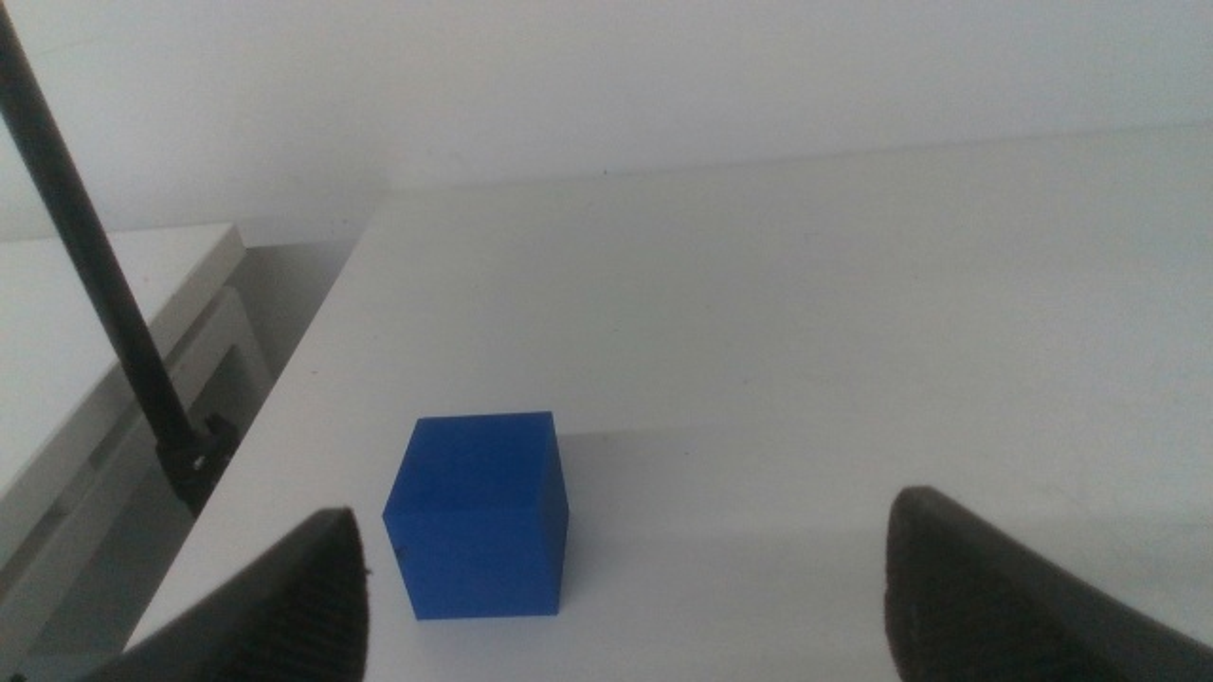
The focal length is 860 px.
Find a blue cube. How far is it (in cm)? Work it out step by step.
Location: (478, 502)
Edges: (472, 417), (479, 616)
Size in the image = √((479 − 472)² + (616 − 417)²) = 199 px
True size ≈ 6.4 cm
Distance from the camera = focal length × true size / size in the image = 860 × 6.4 / 199 = 27.7 cm
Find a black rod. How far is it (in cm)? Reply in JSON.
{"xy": [27, 112], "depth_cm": 36.3}
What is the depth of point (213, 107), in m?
0.584
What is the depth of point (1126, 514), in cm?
29.5
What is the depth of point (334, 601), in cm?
10.7
